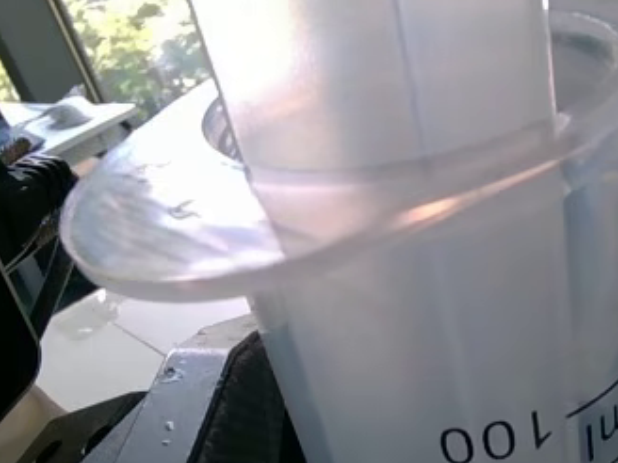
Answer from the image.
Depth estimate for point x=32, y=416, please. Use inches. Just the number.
5
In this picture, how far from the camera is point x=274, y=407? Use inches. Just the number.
4
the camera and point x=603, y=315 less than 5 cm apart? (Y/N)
N
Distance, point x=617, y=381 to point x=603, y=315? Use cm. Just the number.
1
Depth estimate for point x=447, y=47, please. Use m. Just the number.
0.07
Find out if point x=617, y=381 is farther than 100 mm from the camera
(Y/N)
N
